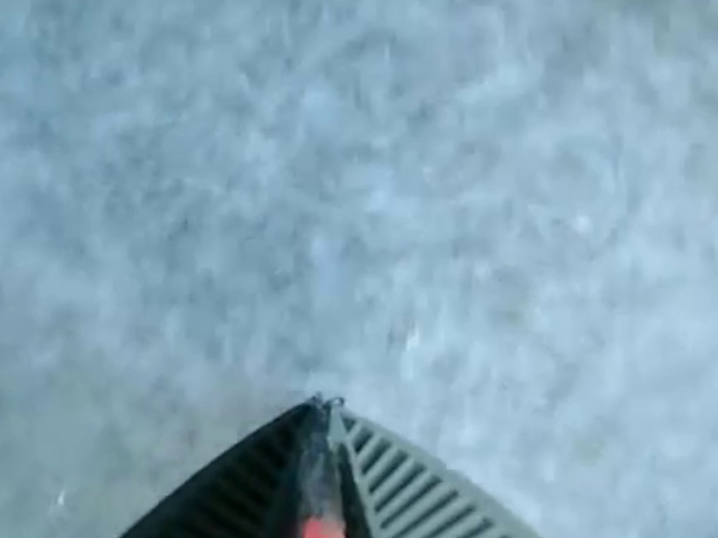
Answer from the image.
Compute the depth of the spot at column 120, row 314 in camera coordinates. about 13.3 cm
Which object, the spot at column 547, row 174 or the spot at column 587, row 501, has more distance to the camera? the spot at column 587, row 501
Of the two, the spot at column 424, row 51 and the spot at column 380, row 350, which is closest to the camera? the spot at column 424, row 51
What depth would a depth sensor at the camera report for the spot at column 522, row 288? about 12.8 cm
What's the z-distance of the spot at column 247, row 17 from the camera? about 10.9 cm
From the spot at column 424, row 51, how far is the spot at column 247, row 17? about 2.6 cm
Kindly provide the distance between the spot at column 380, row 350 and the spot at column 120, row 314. about 4.7 cm
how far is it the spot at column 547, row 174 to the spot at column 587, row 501 about 7.5 cm
